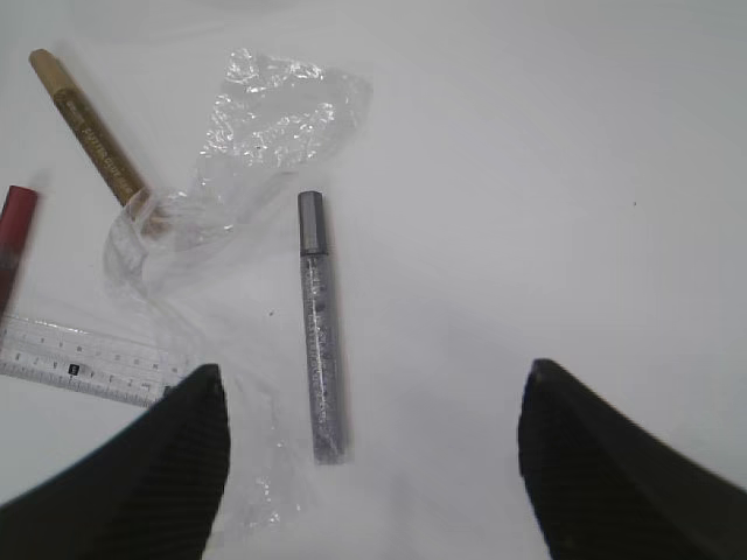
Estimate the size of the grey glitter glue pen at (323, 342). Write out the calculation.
True size ≈ 12.8 cm
Endpoints: (312, 191), (332, 463)
Apparent size = √((332 − 312)² + (463 − 191)²) = 273 px
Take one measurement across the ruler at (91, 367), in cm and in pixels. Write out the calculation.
True size ≈ 3.0 cm
Endpoints: (85, 392), (100, 332)
Apparent size = √((100 − 85)² + (392 − 332)²) = 62 px
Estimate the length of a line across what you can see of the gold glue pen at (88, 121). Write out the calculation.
True size ≈ 1.6 cm
Endpoints: (72, 132), (98, 115)
Apparent size = √((98 − 72)² + (132 − 115)²) = 31 px
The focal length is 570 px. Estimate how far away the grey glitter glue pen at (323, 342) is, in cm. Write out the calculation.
Depth = focal length × true size / apparent size = 570 × 12.8 / 273 = 26.7 cm
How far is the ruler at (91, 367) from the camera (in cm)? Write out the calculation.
Depth = focal length × true size / apparent size = 570 × 3.0 / 62 = 27.6 cm
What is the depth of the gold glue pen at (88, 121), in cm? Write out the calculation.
Depth = focal length × true size / apparent size = 570 × 1.6 / 31 = 29.4 cm
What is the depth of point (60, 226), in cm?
31.2
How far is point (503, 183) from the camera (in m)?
0.280
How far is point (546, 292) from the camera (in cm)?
26.8
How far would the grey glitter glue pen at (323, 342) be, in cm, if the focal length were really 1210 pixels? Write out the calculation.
Depth = focal length × true size / apparent size = 1210 × 12.8 / 273 = 56.7 cm
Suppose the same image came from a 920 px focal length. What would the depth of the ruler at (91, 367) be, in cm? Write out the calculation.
Depth = focal length × true size / apparent size = 920 × 3.0 / 62 = 44.5 cm
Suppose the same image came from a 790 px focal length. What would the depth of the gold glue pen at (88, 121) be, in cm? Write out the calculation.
Depth = focal length × true size / apparent size = 790 × 1.6 / 31 = 40.8 cm
